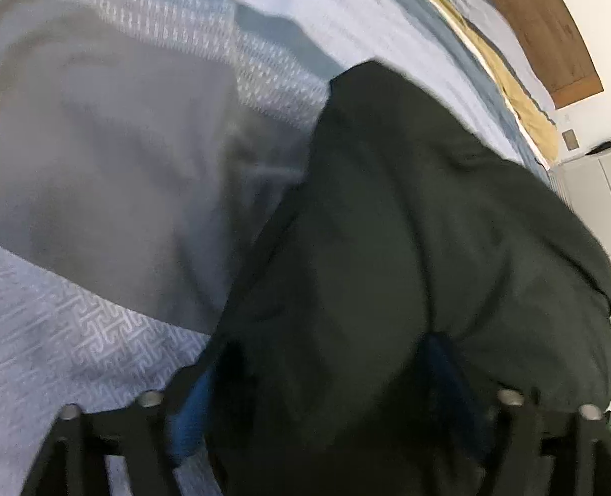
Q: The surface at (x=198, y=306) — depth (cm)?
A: It's 13.0 cm away.
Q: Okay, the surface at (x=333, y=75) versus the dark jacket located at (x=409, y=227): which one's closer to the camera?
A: Should be the dark jacket located at (x=409, y=227).
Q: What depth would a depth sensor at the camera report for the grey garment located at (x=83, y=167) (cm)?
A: Approximately 10.7 cm.
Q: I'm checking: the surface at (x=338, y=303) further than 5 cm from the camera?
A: yes
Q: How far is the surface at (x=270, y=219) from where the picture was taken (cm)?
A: It's about 14.7 cm away.
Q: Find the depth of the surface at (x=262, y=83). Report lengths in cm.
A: It's roughly 17.9 cm from the lens.
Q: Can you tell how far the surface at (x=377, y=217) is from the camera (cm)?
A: Roughly 11.6 cm.
